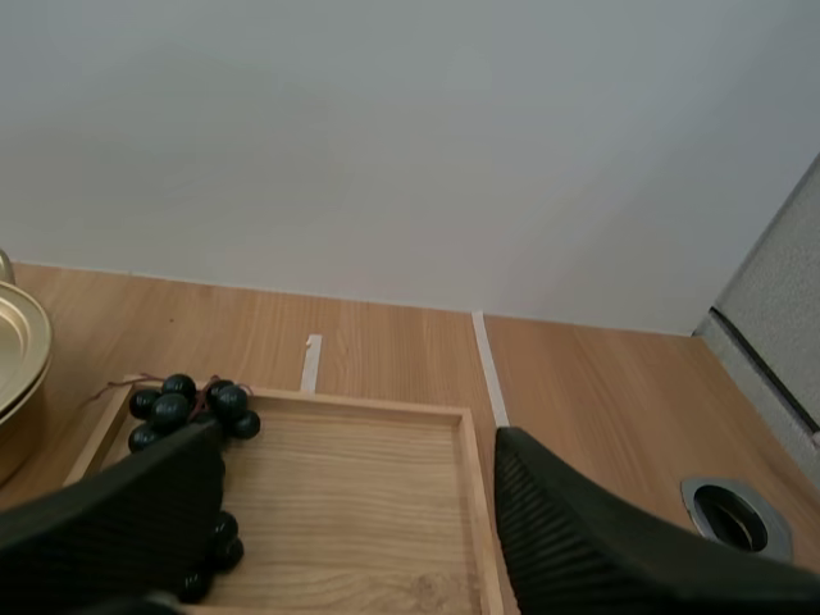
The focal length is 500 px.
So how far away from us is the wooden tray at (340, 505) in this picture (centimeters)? 32.9 cm.
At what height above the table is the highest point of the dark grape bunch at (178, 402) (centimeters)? 7.3 cm.
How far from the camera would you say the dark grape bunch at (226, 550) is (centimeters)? 27.1 cm.
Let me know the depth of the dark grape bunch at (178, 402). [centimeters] 29.5 cm.
